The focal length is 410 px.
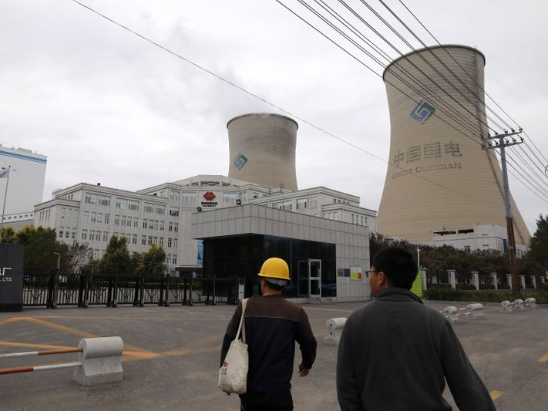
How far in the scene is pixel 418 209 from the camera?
63.5 m

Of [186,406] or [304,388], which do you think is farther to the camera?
[304,388]

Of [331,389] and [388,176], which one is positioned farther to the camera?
[388,176]

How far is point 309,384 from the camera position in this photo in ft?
24.8

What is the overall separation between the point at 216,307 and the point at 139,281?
4.52 m

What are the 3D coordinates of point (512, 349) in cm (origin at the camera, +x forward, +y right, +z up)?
(1158, 658, -398)

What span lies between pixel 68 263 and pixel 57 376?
53.9 metres

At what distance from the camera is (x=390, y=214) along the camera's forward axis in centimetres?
6831

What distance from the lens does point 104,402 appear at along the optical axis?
19.9ft

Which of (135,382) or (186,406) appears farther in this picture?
(135,382)

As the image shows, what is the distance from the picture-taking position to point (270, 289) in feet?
12.5

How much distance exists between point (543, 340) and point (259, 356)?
13.6 metres

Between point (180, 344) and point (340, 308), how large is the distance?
15075 mm

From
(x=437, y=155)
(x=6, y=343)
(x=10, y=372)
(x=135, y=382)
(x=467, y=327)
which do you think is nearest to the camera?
(x=10, y=372)

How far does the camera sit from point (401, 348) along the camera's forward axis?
243 cm

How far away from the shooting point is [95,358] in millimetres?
7032

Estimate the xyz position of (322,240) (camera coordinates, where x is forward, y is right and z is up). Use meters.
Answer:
(31.61, 3.70, -2.66)

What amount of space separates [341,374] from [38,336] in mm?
10993

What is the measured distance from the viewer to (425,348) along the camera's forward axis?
2.42 metres

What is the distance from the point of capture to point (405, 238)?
2687 inches

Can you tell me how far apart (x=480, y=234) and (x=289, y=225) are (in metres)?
55.9

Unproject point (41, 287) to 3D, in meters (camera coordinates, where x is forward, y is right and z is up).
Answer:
(18.95, -10.89, -3.83)

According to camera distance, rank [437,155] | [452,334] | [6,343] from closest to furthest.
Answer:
[452,334]
[6,343]
[437,155]
